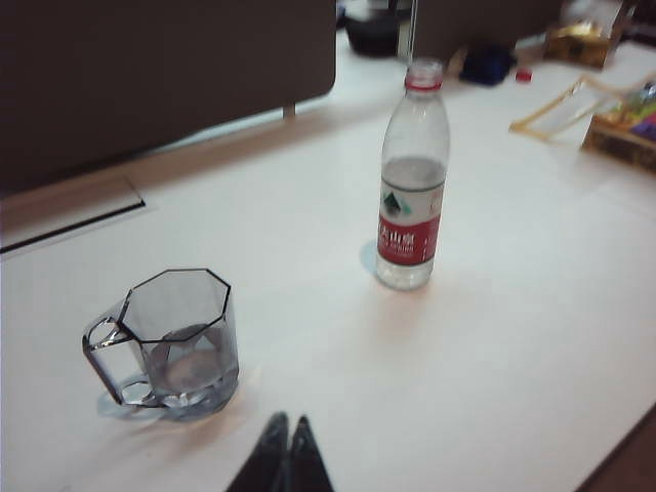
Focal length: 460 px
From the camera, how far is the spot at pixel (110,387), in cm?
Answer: 35.9 cm.
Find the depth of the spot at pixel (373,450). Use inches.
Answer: 14.3 in.
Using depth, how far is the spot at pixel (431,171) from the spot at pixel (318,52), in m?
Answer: 0.498 m.
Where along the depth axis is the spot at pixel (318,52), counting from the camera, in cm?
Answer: 81.7 cm.
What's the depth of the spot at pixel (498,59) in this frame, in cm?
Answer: 100.3 cm.
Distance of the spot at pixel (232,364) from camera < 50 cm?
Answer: Yes.
